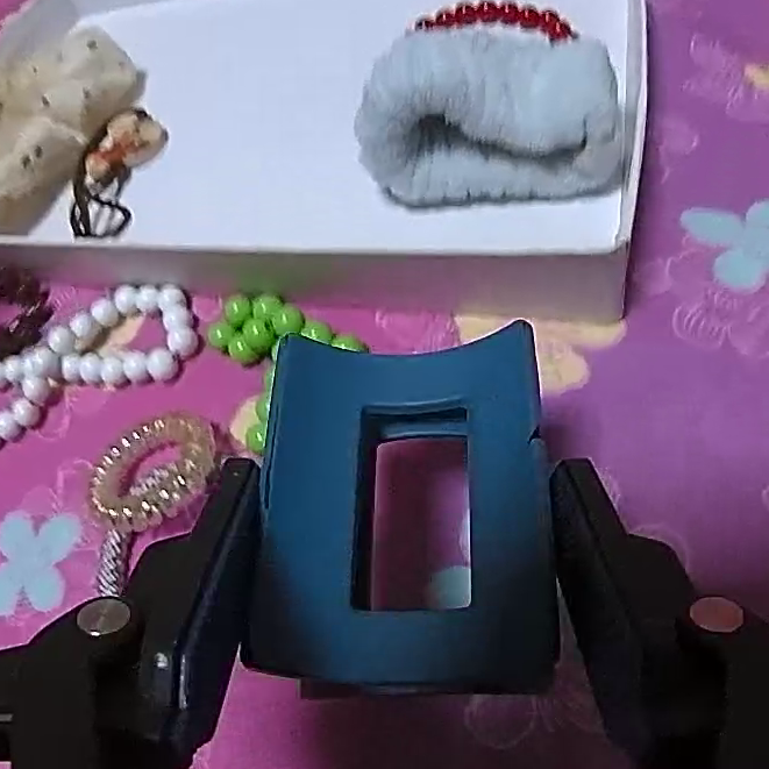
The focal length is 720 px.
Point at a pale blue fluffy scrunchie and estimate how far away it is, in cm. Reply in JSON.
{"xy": [488, 121], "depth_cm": 19.9}
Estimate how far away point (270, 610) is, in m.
0.097
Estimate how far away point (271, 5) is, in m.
0.336
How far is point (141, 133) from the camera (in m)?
0.282
